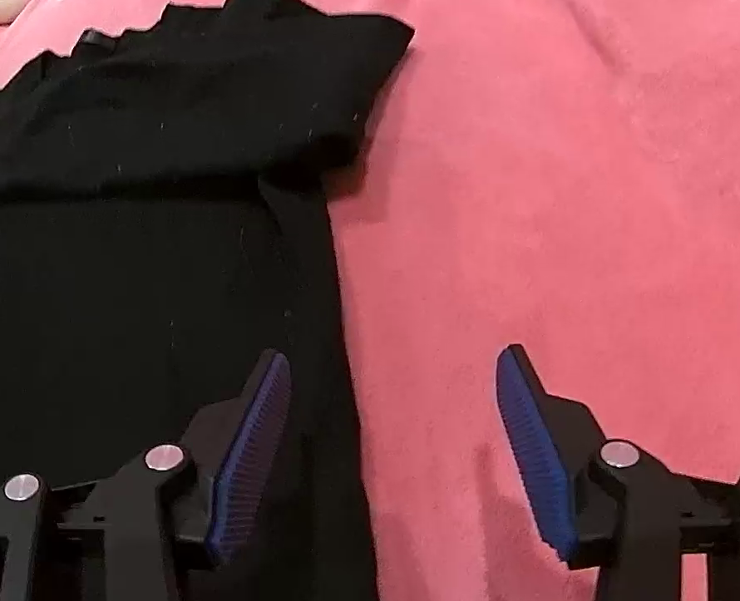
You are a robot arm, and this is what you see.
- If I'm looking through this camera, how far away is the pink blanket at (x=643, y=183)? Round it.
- 8 in, roughly.
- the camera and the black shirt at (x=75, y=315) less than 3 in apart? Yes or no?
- no
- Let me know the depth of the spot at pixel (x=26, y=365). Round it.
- Looks like 7 in.
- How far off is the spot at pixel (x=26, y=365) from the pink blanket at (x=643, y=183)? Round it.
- I'd say 11 in.
